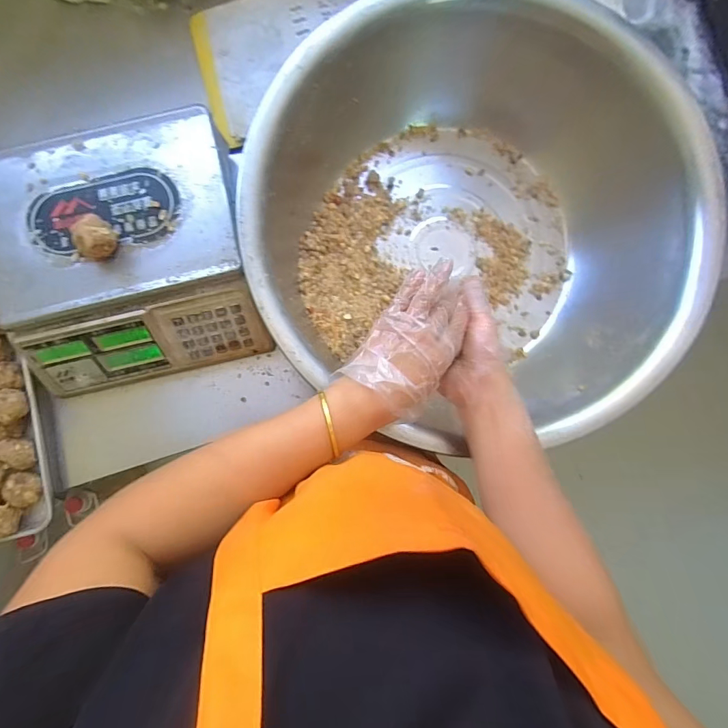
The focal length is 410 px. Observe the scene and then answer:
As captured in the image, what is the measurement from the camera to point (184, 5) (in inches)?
25.17

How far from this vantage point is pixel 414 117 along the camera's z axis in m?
0.65

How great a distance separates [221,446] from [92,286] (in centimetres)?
32.1

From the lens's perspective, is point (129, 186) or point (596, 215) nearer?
point (129, 186)

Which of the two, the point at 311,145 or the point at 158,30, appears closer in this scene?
the point at 311,145

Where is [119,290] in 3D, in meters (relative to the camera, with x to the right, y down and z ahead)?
(-0.308, -0.093, 0.498)

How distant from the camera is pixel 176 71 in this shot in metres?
0.65

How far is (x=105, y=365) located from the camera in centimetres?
56.1

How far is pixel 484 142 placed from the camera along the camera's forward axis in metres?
0.68

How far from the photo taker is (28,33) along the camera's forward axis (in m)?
0.61

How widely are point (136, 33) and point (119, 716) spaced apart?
2.839 feet

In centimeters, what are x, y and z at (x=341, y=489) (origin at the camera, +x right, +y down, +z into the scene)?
(-1.7, 8.9, 29.4)

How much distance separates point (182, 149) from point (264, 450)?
412 mm

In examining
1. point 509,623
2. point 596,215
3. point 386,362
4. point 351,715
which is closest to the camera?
point 351,715

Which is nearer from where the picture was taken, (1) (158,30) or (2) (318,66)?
(2) (318,66)

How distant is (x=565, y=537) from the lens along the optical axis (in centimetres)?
38.6

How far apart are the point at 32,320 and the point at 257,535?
0.46 meters

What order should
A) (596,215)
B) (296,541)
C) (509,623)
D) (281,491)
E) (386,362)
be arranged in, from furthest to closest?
(596,215) → (386,362) → (281,491) → (296,541) → (509,623)

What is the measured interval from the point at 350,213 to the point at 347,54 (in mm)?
198

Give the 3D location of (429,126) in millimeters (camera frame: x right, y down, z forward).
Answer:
(102, -377, 667)

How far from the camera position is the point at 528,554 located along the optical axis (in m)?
0.39

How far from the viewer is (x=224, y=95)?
2.056 ft
